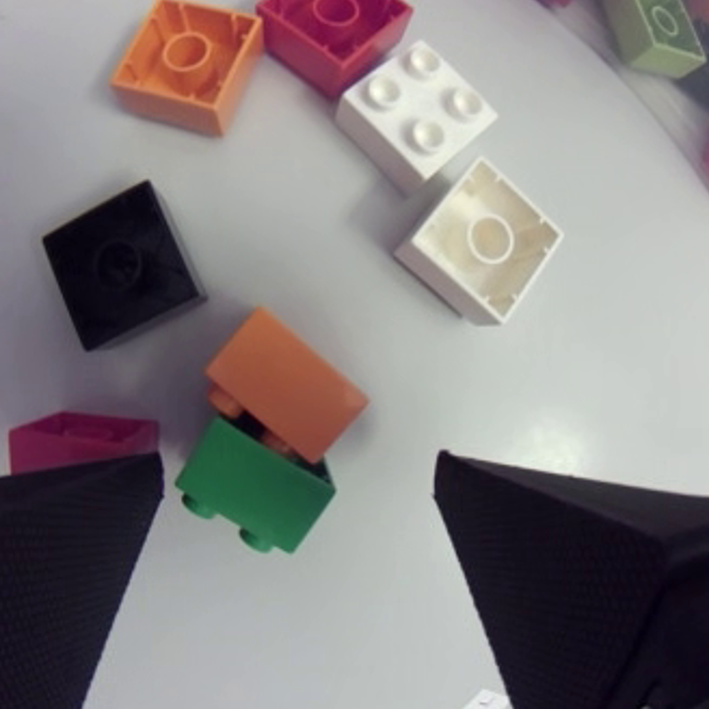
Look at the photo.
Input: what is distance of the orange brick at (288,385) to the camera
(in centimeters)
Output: The depth is 10.6 centimeters.
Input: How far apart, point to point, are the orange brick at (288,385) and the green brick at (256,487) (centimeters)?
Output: About 2.3 centimeters.
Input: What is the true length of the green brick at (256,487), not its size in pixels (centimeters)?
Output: It measures roughly 3.1 centimeters.
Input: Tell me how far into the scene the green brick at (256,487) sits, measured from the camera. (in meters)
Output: It's about 0.103 meters away.
